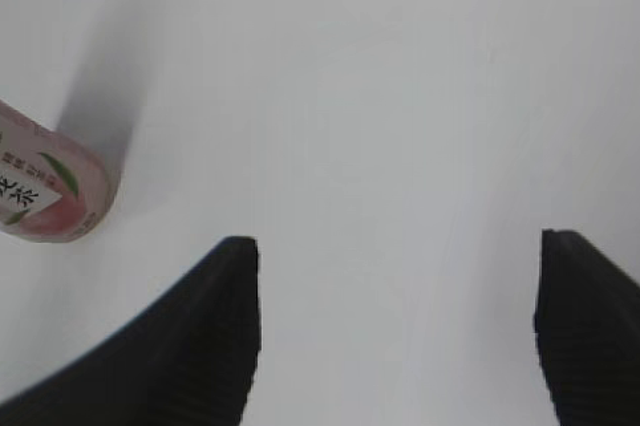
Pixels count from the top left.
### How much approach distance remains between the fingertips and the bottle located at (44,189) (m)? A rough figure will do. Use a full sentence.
The approach-axis offset between the TCP and the bottle located at (44,189) is 0.21 metres.

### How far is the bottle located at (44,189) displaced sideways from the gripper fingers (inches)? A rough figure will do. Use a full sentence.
To line the gripper up with the bottle located at (44,189), it needs to move 7 inches to the left.

